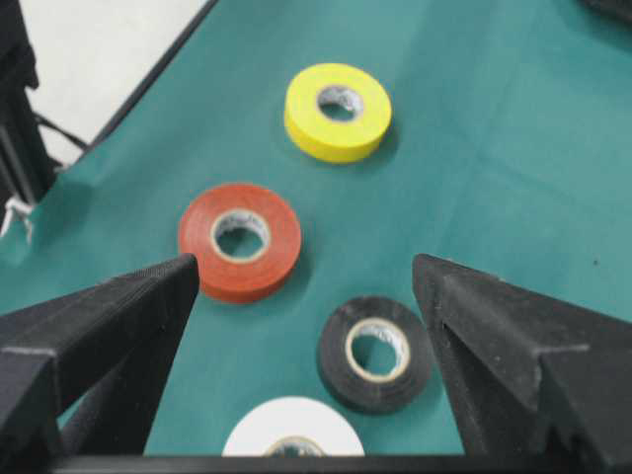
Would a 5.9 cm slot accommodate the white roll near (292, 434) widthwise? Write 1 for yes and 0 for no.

1

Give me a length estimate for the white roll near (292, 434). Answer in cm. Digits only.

6.0

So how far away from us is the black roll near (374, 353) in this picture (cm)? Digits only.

37.6

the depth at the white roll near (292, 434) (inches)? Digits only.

13.0

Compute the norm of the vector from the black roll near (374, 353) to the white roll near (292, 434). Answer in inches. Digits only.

2.9

